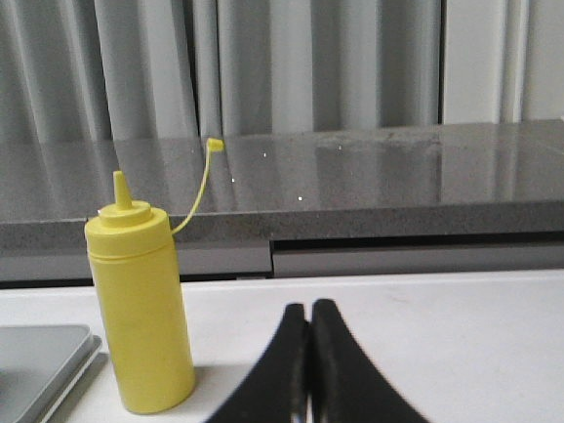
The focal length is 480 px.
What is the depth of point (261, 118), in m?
1.230
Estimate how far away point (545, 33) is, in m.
1.093
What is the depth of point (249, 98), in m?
1.194
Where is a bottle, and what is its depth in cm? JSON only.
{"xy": [133, 259], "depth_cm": 35.4}
